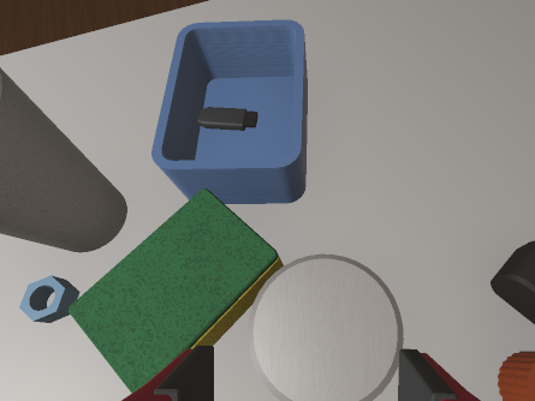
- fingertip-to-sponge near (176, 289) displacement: Left by 7.3 cm, up by 1.9 cm, forward by 6.2 cm.
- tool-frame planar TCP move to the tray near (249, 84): Left by 5.1 cm, up by 17.7 cm.
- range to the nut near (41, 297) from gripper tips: 20.3 cm.
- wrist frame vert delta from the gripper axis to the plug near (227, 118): Up by 14.1 cm.
